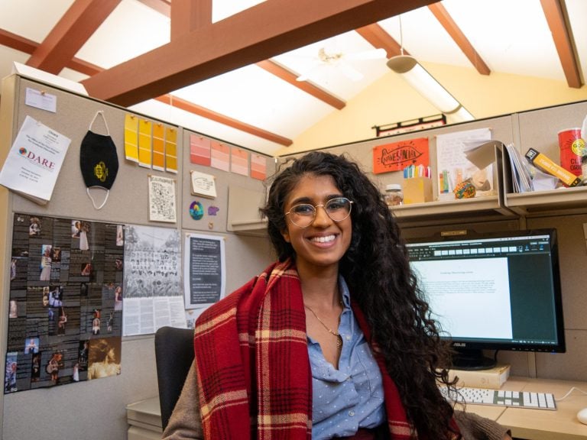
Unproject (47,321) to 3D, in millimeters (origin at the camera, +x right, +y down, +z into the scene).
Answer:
(-662, 274, 1310)

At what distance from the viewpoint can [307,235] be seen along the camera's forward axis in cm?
114

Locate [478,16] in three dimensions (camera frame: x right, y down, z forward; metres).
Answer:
(1.78, -1.95, 4.67)

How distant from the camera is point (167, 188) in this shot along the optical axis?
1.69 m

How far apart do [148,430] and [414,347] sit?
0.81 metres

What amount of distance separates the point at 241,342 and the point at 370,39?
5.41m

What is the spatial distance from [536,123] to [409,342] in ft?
3.16

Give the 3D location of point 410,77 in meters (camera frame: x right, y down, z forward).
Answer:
(0.96, -1.17, 3.98)

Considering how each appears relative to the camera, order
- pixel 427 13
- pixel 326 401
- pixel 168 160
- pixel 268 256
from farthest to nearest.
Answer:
pixel 427 13
pixel 268 256
pixel 168 160
pixel 326 401

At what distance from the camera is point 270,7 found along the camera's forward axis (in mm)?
2273

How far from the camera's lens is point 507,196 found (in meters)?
1.40

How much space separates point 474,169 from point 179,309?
1140mm

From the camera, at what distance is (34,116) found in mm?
1344

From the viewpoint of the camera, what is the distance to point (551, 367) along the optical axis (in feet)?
5.18

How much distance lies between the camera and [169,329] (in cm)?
106

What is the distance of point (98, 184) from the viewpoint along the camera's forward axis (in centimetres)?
147

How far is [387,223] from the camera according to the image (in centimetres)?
128

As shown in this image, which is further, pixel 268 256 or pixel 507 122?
pixel 268 256

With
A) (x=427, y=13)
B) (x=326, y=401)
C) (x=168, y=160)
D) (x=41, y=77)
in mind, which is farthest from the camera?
(x=427, y=13)

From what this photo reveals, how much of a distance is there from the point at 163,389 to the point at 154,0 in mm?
4096

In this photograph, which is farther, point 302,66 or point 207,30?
point 302,66

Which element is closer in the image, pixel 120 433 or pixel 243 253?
pixel 120 433

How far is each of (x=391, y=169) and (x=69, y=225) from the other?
3.83 feet
